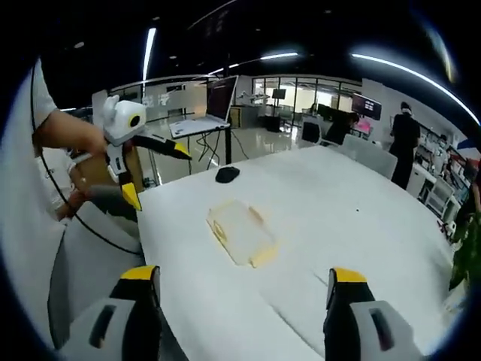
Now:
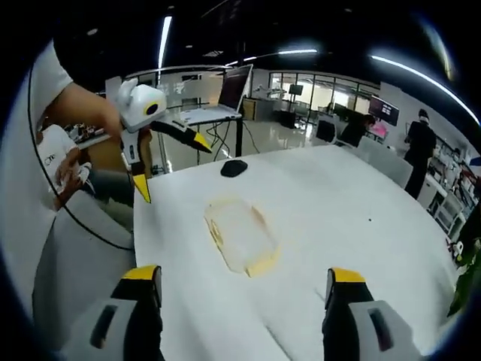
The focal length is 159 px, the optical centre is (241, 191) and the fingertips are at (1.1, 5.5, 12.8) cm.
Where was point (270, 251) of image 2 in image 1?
[270, 245]
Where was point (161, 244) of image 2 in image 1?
[168, 246]
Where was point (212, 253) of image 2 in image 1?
[216, 250]
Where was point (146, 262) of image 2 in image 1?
[152, 263]
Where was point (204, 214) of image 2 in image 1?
[207, 217]
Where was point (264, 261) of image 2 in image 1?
[265, 253]
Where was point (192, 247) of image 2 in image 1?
[198, 246]
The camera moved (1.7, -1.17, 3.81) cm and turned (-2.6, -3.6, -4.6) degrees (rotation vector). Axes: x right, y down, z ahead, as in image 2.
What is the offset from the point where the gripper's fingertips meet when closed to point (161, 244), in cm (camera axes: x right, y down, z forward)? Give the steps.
Match in image 1: (168, 246)
Lens distortion: too large to triangulate
Depth by eye ≈ 28.5 cm
Right of the camera ≈ -16.5 cm
Down from the camera ≈ 10.8 cm
From the fingertips = (right, down, depth) − fingertips = (-16.5, 10.8, 28.5) − (1.1, 5.5, 12.8) = (-17.6, 5.3, 15.7) cm
Is that point where the fingertips would close? no
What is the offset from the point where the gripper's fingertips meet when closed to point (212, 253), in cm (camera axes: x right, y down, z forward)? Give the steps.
Match in image 1: (216, 250)
Lens distortion: small
Corrected for the turn = (216, 250) rotated by (2.6, 3.6, 4.6) degrees = (222, 240)
Parallax in y = 240 − 253 = -13 px
Pixels from centre = 240 − 191 = 49 px
Depth = (focal length × move down − pixels from centre × move ahead) / parallax = (159 × (-1.17) − 49 × 3.81) / (-13) = (-186.03 − 186.69) / (-13) = -372.72 / (-13) = 28.7 cm
Right of the camera ≈ -5.6 cm
Down from the camera ≈ 11.8 cm
From the fingertips = (right, down, depth) − fingertips = (-5.6, 11.8, 28.7) − (1.1, 5.5, 12.8) = (-6.7, 6.3, 15.9) cm
Is that point where the fingertips would close? no
